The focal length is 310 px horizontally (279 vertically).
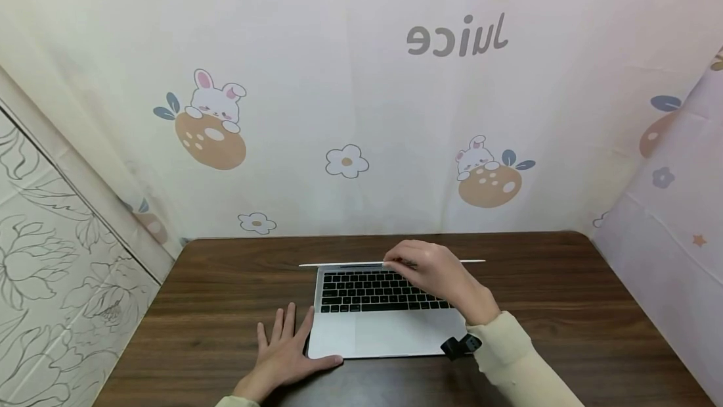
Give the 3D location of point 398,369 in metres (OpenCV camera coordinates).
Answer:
(0.064, 0.316, 0.520)

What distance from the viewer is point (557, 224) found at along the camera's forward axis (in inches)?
29.07

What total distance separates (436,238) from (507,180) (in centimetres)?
22.5

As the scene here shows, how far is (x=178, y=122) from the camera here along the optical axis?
55.1 cm

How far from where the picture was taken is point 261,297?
644 millimetres

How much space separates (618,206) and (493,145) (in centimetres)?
32.5

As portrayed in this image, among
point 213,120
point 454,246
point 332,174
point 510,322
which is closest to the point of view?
point 510,322

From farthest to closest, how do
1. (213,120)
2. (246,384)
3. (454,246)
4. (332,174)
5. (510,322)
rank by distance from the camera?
(454,246)
(332,174)
(213,120)
(246,384)
(510,322)

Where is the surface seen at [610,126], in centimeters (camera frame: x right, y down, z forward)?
(44.1, -15.0, 52.9)

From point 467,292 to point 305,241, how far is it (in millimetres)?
469

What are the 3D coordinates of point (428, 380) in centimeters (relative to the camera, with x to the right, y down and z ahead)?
(11.4, 33.1, 50.8)

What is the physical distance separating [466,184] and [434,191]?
0.07m

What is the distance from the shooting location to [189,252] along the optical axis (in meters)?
0.75

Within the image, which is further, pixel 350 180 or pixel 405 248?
pixel 350 180

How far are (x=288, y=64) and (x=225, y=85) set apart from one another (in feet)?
0.34

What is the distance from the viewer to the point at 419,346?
541mm

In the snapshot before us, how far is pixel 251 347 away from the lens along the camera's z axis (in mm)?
571

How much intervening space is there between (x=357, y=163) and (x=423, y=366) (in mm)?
427

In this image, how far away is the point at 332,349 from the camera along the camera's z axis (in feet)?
1.78

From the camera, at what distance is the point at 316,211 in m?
0.71

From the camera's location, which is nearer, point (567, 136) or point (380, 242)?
point (567, 136)

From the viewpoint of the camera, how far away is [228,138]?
0.56 meters
